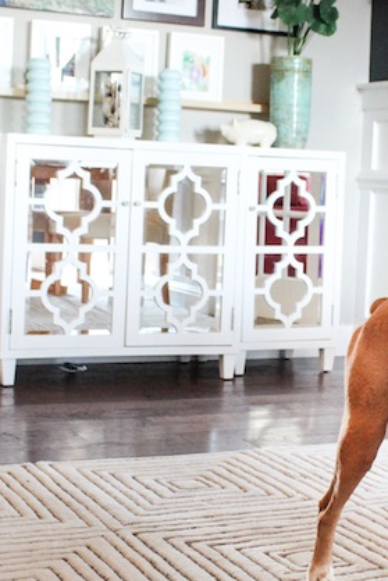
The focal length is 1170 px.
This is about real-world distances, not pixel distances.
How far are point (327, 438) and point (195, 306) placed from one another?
1032mm

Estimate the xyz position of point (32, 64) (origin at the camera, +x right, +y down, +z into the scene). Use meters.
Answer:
(-0.57, -0.80, 4.17)

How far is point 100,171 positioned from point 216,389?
0.85 meters

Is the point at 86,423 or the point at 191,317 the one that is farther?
the point at 191,317

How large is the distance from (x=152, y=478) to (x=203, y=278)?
1.55 m

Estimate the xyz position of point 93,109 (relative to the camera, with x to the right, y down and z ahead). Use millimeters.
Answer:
(-360, -654, 4230)

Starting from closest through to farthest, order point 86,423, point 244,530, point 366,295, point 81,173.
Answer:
1. point 244,530
2. point 86,423
3. point 81,173
4. point 366,295

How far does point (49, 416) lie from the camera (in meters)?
3.49

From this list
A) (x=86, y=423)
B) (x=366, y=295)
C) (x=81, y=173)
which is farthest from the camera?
(x=366, y=295)

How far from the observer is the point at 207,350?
4.23 m

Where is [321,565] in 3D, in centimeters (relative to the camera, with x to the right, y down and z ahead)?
(22, 47, 202)

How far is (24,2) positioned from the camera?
4.31 meters

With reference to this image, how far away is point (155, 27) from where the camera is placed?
14.9 ft

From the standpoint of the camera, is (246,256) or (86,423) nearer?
(86,423)

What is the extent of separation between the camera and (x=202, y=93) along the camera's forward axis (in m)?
4.62

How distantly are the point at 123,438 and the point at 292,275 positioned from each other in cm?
140

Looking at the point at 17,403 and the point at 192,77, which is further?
the point at 192,77

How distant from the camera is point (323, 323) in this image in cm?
445

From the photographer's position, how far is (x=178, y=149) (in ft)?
13.6

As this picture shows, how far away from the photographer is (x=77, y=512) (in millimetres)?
2459

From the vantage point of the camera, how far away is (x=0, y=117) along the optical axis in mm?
4334

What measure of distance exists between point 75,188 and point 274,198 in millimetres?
767

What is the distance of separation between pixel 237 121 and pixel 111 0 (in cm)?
66
